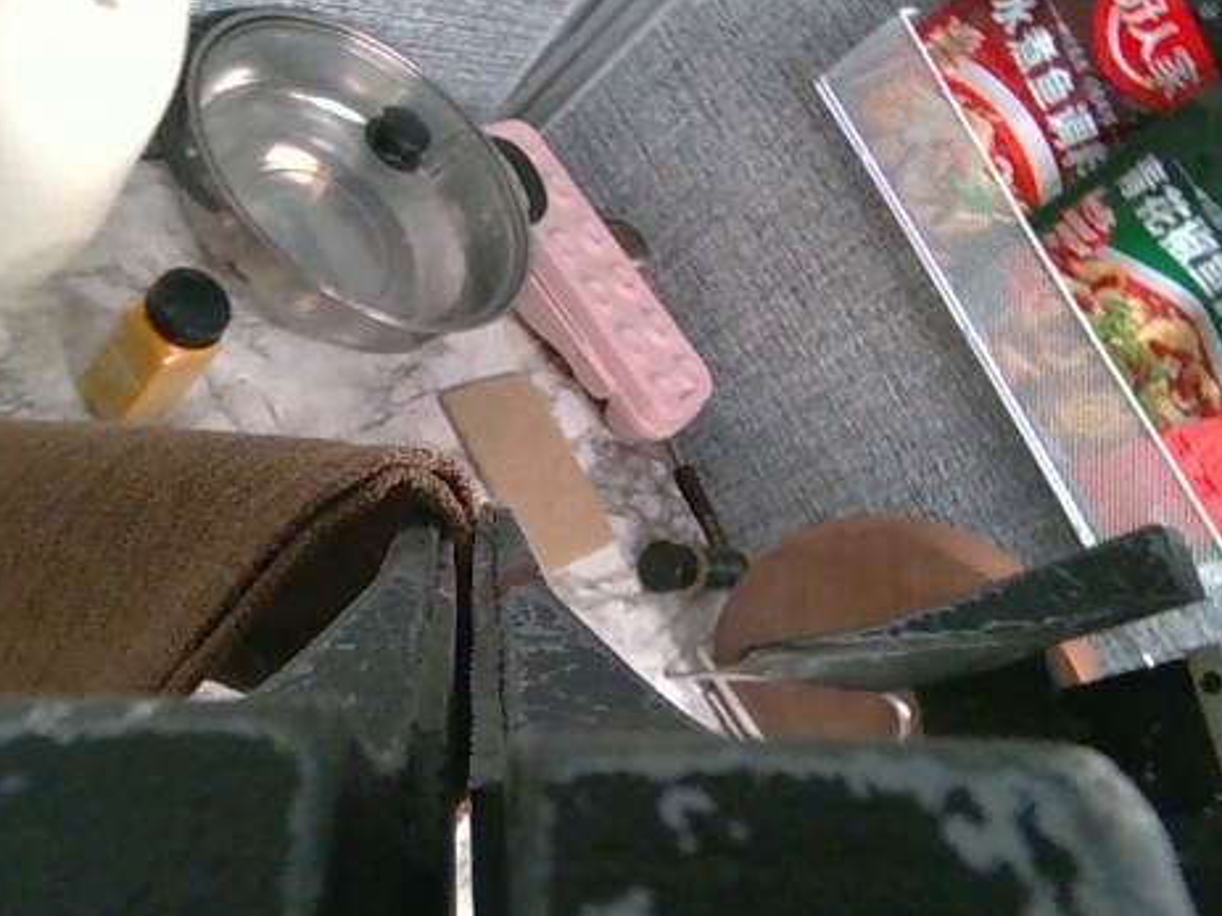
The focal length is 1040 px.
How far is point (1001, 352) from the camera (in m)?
0.746
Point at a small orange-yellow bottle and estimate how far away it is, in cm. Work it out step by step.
Location: (164, 341)
Opposite edges: (120, 320), (194, 378)
Apparent span = sqrt((194 - 120)**2 + (378 - 320)**2) = 94 px
Real span ~ 4.9 cm
Distance from the camera = focal length * real span / apparent span = 1040 * 4.9 / 94 = 54.2 cm
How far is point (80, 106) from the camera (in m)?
0.479
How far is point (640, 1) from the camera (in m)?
0.902
